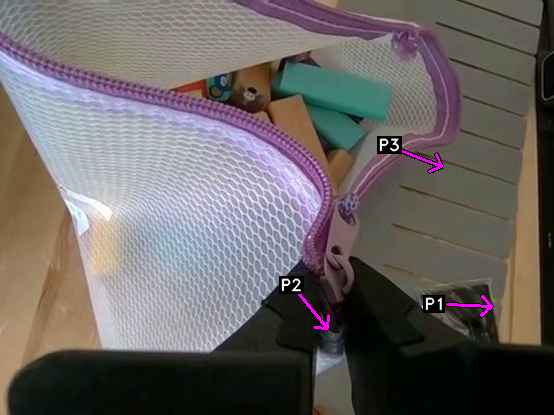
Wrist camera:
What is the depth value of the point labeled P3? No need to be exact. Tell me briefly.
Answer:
Roughly 307 mm.
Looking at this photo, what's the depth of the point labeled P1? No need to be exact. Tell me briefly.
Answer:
Depth: 284 mm.
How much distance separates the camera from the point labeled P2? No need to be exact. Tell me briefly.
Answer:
Estimated at 91 mm.
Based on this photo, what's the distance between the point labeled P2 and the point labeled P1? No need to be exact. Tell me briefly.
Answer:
251 mm
